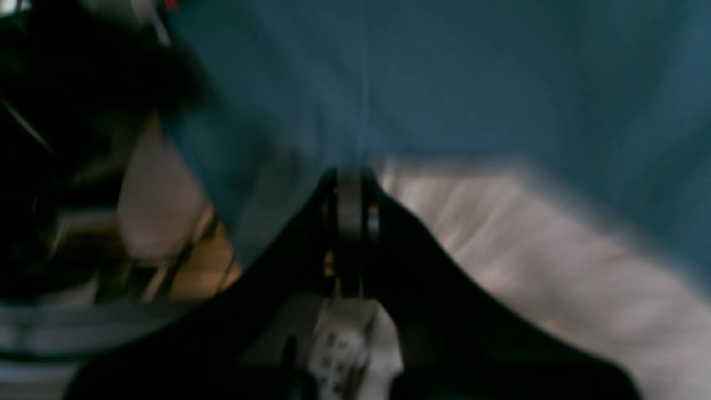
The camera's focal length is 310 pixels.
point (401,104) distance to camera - 19.6 cm
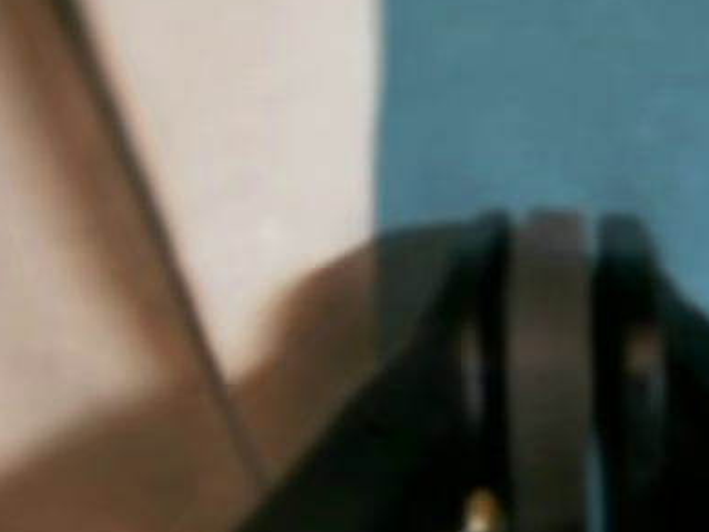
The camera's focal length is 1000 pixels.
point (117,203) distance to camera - 12.1 cm
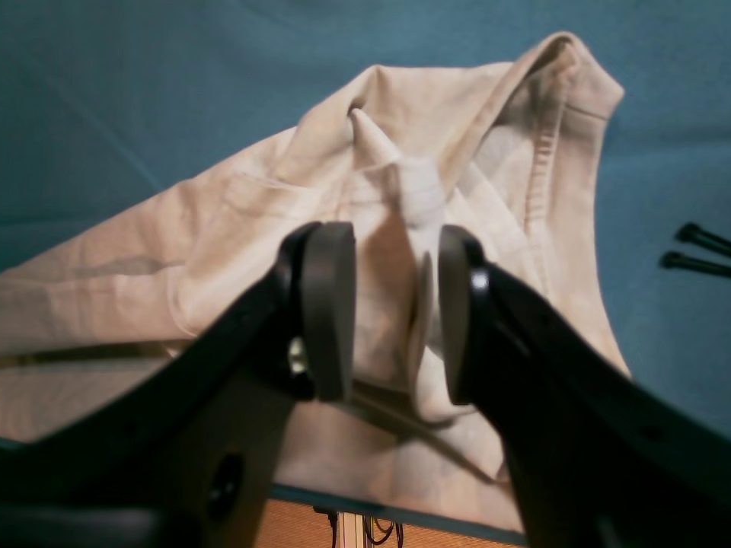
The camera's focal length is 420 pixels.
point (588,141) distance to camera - 16.9 cm
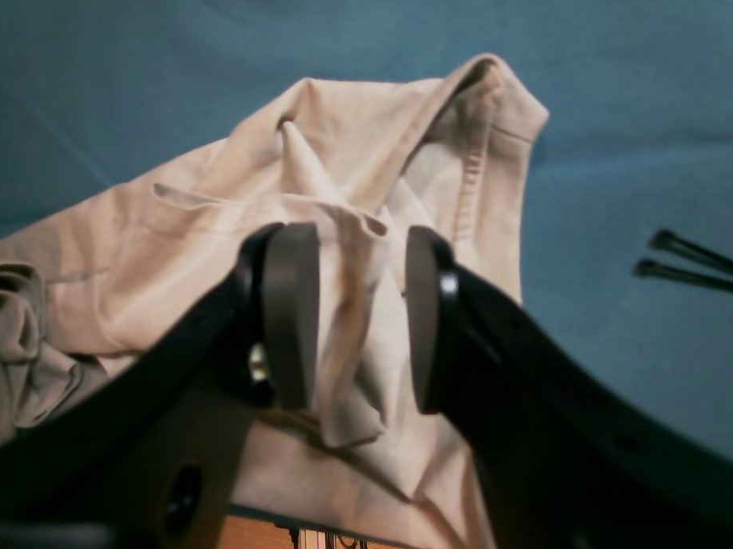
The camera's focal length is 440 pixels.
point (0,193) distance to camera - 29.7 cm
